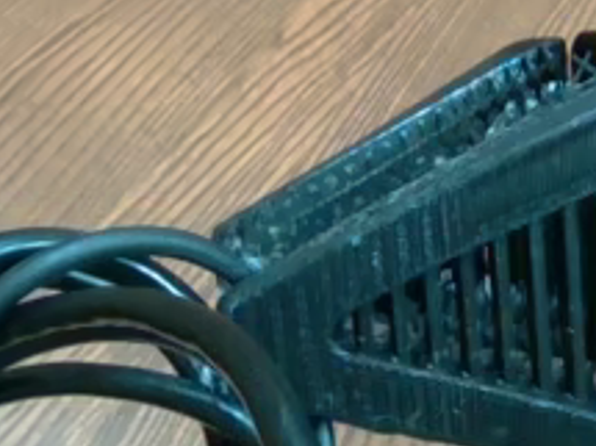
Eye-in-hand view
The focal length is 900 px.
Quick check: how far is point (278, 211) from point (558, 317)? Report lengths in mm.
~58 mm
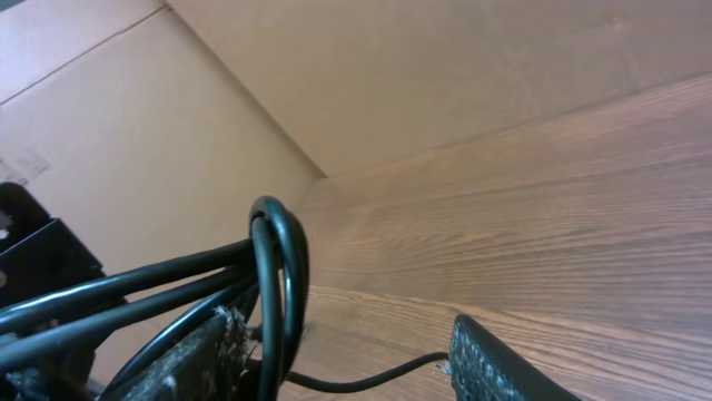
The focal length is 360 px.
Quick check: how far is point (664, 300) from point (227, 175)? Report lengths in mm.
~952 mm
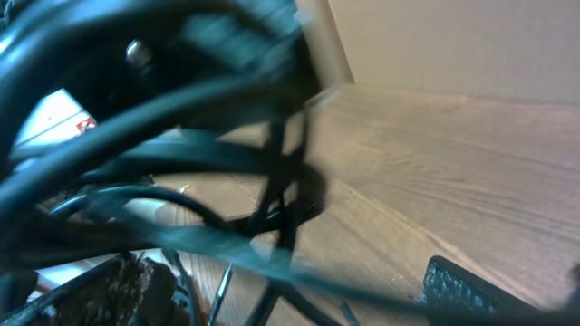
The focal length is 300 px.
Quick check: how far is point (359, 200) from point (436, 123)? Report lengths in mm.
~272 mm
